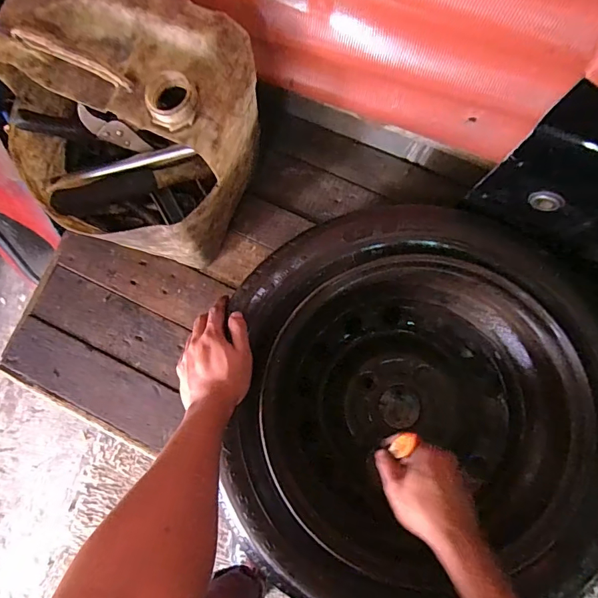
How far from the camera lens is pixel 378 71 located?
1.844 ft

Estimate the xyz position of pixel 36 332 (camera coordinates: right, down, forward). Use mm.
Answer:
(-443, 56, 699)

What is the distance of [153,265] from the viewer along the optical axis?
0.735m

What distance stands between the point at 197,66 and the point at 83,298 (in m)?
0.429

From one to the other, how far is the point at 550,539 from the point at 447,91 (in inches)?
21.15

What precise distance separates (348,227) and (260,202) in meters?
0.213

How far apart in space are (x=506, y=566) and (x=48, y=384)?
689mm

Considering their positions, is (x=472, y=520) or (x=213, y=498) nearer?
(x=213, y=498)

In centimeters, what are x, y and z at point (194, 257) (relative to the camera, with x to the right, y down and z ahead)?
(-15.8, -6.2, 64.8)

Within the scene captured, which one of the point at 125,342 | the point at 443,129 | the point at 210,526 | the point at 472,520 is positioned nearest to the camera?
the point at 210,526

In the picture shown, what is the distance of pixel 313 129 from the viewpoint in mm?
801

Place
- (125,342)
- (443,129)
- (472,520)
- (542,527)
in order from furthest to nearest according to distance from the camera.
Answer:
(125,342) → (443,129) → (542,527) → (472,520)

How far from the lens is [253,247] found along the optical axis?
0.755 meters

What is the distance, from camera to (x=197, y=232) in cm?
59.9

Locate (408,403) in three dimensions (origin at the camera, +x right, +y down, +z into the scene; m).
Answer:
(0.167, 0.163, 0.700)

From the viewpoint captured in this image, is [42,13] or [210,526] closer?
[210,526]

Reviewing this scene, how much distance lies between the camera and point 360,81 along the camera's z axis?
58.7 cm

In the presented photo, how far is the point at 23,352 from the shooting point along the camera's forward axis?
694mm

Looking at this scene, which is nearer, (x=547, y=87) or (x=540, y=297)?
(x=547, y=87)

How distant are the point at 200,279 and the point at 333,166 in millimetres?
303

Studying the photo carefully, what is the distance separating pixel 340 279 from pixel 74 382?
18.33 inches

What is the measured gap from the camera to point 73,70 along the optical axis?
1.658ft

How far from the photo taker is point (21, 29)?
468 mm
